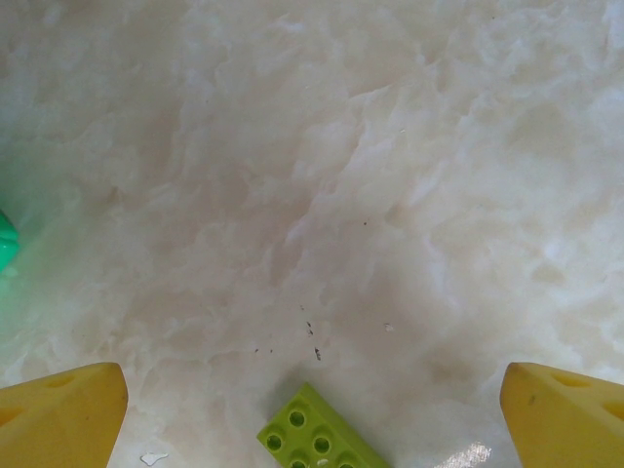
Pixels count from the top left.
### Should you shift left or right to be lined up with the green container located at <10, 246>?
Left, judging by the image.

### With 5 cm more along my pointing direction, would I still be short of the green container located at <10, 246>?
Yes

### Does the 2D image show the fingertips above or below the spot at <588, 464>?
In the 2D image, the fingertips are above the spot at <588, 464>.

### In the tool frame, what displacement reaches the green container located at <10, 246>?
You'd move 16.6 cm to the left, 2.2 cm down and 11.8 cm forward.

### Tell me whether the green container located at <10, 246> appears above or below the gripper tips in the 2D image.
The green container located at <10, 246> appears above the gripper tips in the 2D image.

